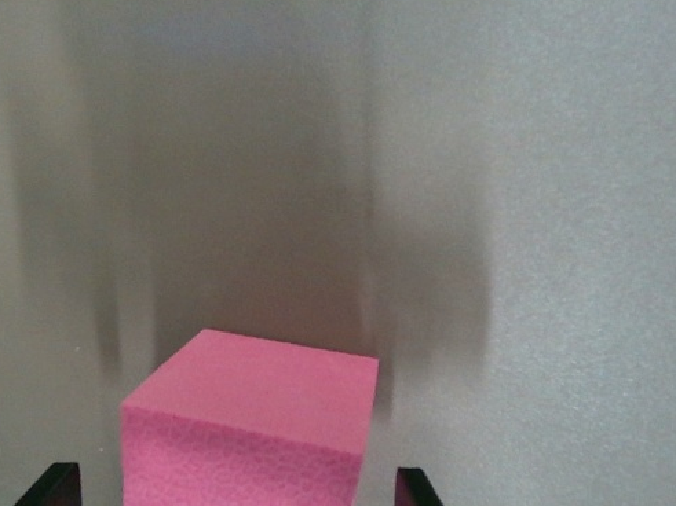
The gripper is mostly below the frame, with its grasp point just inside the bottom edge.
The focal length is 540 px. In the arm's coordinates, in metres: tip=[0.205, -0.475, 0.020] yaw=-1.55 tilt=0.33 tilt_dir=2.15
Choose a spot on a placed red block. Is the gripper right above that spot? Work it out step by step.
Placed red block: pixel (248, 473)
Where the gripper would land: (239, 494)
Offset right in the picture ≈ 0.014 m
Offset up in the picture ≈ 0.029 m
Picture right, in the arm's axes = (cos(yaw), sin(yaw)) = (cos(-1.55), sin(-1.55)) = (0.021, -1.000)
Picture up, in the arm's axes = (-sin(yaw), cos(yaw)) = (1.000, 0.021)
Move = offset right × picture right + offset up × picture up = 0.014 × (0.021, -1.000) + 0.029 × (1.000, 0.021) = (0.029, -0.013) m
New position = tip + move = (0.205, -0.475) + (0.029, -0.013) = (0.234, -0.488) m
Distance to move = √(0.029² + (-0.013)²) = 0.032 m
Lined up (within 0.02 m)? 0.032 ≥ 0.02, so no
